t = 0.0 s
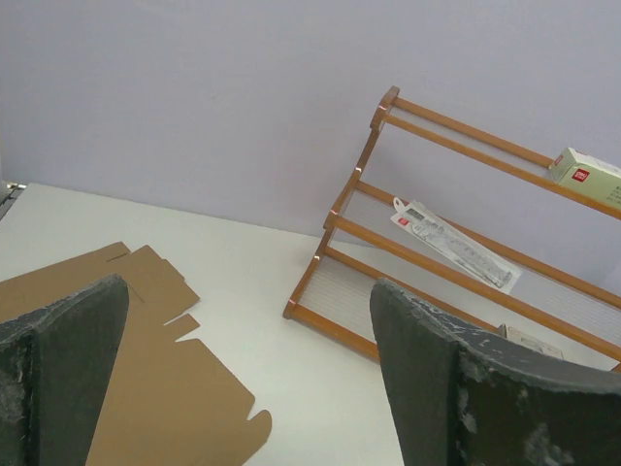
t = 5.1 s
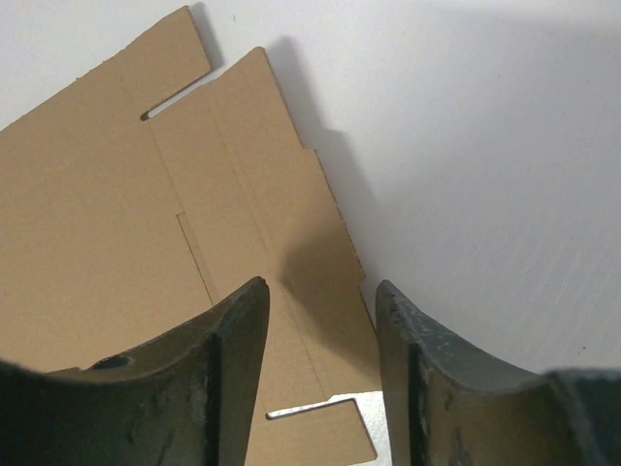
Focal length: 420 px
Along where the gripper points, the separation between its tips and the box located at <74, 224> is 4.4 centimeters.
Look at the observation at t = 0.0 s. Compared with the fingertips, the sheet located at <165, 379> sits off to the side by 10.6 centimeters left.
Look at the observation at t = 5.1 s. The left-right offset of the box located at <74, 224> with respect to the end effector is 11.7 centimeters left.
